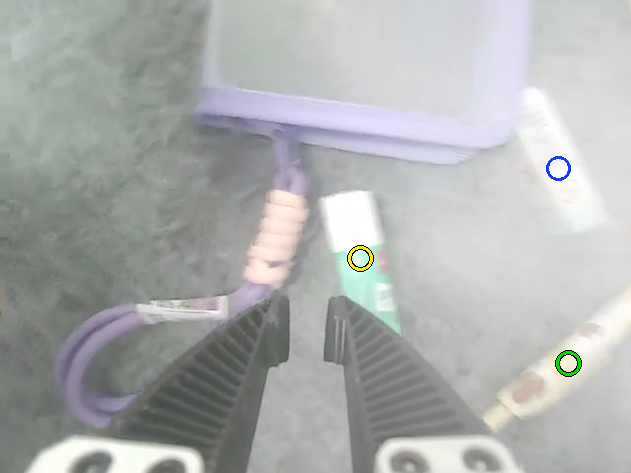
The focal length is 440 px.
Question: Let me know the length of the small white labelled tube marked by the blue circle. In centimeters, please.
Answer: About 5.4 centimetres.

